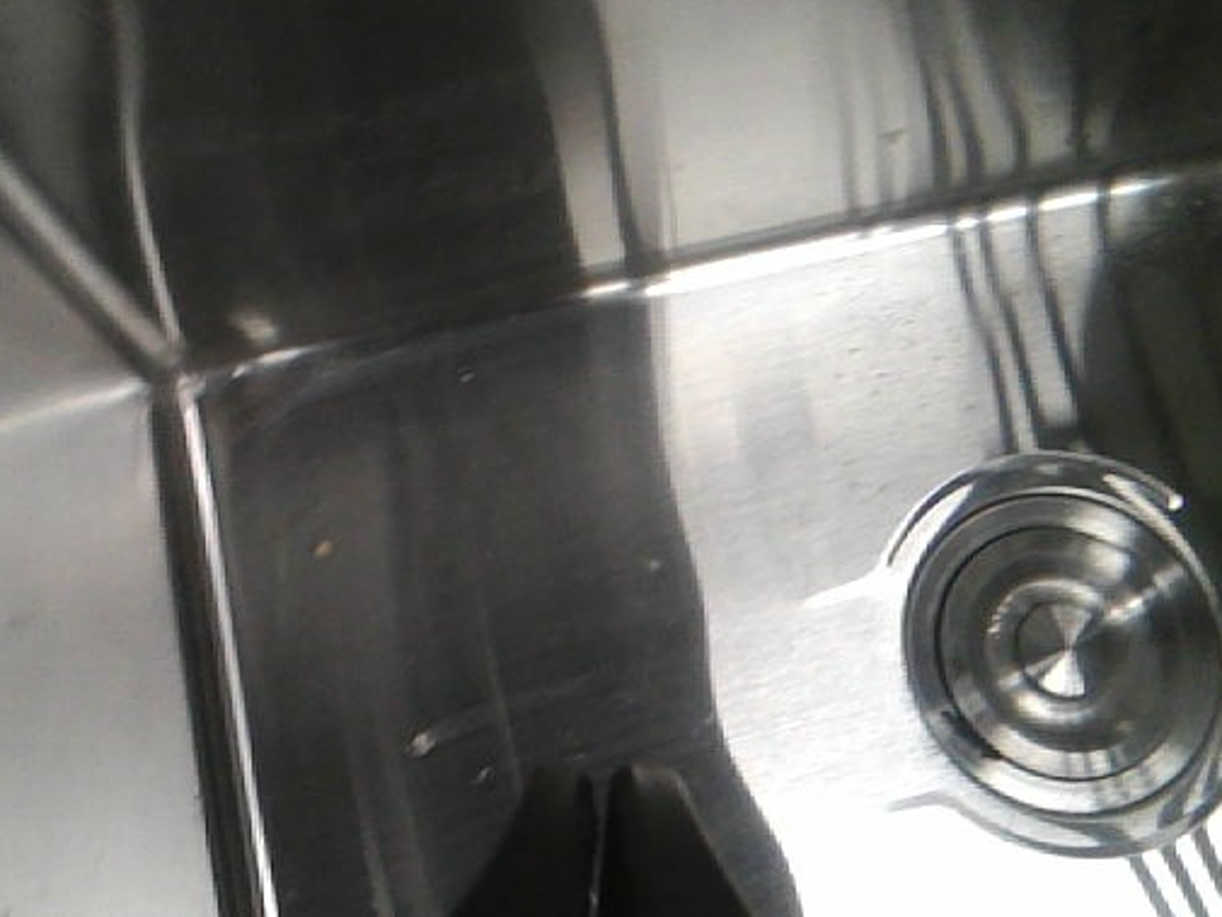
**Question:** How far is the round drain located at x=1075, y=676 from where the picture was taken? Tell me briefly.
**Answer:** The distance from the camera to the round drain located at x=1075, y=676 is 407 mm.

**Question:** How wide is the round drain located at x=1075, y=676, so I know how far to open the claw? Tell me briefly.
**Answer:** In reality, the round drain located at x=1075, y=676 is 113 mm wide.

